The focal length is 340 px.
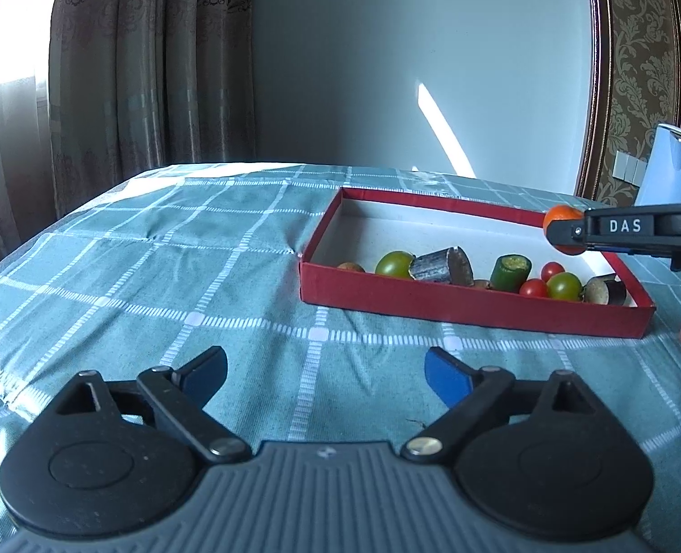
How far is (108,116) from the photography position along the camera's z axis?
632 millimetres

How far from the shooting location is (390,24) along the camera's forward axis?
0.896 meters

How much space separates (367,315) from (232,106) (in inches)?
46.94

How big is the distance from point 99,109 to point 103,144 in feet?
0.325

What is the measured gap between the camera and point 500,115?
3.043 feet

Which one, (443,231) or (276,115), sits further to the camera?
(276,115)

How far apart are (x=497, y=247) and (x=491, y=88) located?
0.866 metres

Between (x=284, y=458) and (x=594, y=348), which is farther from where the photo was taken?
(x=594, y=348)

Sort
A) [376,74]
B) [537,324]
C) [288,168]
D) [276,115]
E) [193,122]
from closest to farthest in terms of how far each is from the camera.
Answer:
[537,324] < [288,168] < [193,122] < [376,74] < [276,115]

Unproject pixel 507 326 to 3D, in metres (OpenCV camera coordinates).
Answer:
(0.123, 0.037, 0.225)

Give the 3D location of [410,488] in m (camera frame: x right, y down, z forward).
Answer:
(0.013, 0.037, 0.050)

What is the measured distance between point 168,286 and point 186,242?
0.274 ft

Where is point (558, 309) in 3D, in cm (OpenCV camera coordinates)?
(15.8, 2.4, 20.6)

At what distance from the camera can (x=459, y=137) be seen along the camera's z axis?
1.016m

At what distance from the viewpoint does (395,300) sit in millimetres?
228

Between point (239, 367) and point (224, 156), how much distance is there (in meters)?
1.128

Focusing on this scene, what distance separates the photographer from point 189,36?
72.8 cm

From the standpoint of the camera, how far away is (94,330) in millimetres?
193

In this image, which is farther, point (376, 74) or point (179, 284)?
point (376, 74)

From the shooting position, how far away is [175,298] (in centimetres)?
23.6

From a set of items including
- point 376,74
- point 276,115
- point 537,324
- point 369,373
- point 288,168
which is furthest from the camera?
point 276,115

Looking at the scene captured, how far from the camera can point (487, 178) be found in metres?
1.046

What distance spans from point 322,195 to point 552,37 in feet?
3.339
